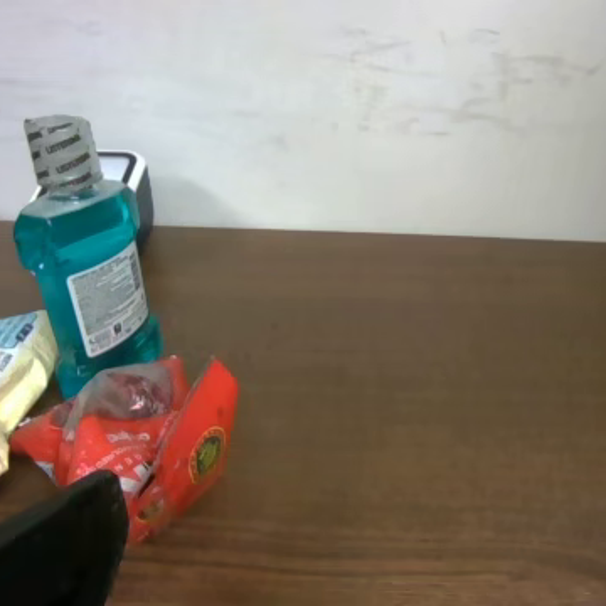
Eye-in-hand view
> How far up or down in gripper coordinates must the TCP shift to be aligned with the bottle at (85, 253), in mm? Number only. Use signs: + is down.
32
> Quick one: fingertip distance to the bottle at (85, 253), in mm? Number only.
279
